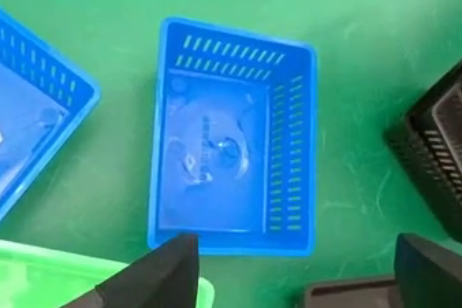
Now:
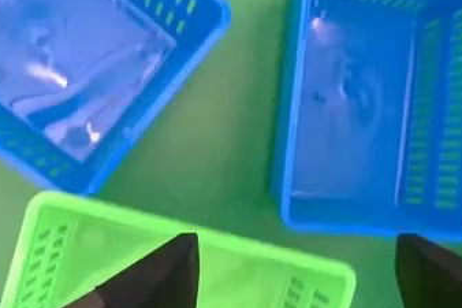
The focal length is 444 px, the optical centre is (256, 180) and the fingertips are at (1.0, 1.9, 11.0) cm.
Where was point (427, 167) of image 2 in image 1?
[281, 200]
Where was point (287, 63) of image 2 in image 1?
[155, 124]
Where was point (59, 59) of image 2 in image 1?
out of view
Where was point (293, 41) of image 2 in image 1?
[157, 107]
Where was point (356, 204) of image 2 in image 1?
[227, 234]
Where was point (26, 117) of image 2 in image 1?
out of view
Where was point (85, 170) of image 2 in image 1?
out of view
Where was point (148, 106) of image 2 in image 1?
[36, 163]
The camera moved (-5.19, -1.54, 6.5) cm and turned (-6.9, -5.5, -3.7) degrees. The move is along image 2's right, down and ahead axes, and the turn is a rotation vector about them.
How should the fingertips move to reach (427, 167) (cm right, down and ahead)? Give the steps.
In image 1: (281, 200)
Lens distortion: small
Without the rotation = (281, 200) rotated by (6.9, 5.5, 3.7) degrees = (325, 149)
Disparity in x = 325 - 427 = -102 px
Pixels from centre = 325 - 256 = 69 px
Depth = (focal length × move right - pixels from centre × move ahead) / disparity = (444 × (-5.19) - 69 × 6.5) / (-102) = (-2304.36 - 448.5) / (-102) = -2752.86 / (-102) = 27.0 cm
Right of the camera = (x - centre x) × depth / focal length = (427 - 256) × 27.0 / 444 = 10.4 cm
Down from the camera = (y - centre y) × depth / focal length = (167 - 180) × 27.0 / 444 = -0.8 cm
Offset = (right, down, depth) - fingertips = (10.4, -0.8, 27.0) - (1.0, 1.9, 11.0) = (9.4, -2.7, 16.0) cm
Between the fingers? no
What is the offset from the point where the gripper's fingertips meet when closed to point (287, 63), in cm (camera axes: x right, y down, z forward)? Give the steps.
In image 1: (155, 124)
Lens distortion: small
Without the rotation = (155, 124) rotated by (6.9, 5.5, 3.7) degrees = (203, 65)
Disparity in x = 203 - 287 = -84 px
Pixels from centre = 203 - 256 = -53 px
Depth = (focal length × move right - pixels from centre × move ahead) / disparity = (444 × (-5.19) - (-53) × 6.5) / (-84) = (-2304.36 - (-344.5)) / (-84) = -1959.86 / (-84) = 23.3 cm
Right of the camera = (x - centre x) × depth / focal length = (287 - 256) × 23.3 / 444 = 1.6 cm
Down from the camera = (y - centre y) × depth / focal length = (63 - 180) × 23.3 / 444 = -6.1 cm
Offset = (right, down, depth) - fingertips = (1.6, -6.1, 23.3) - (1.0, 1.9, 11.0) = (0.6, -8.0, 12.3) cm
Between the fingers? no
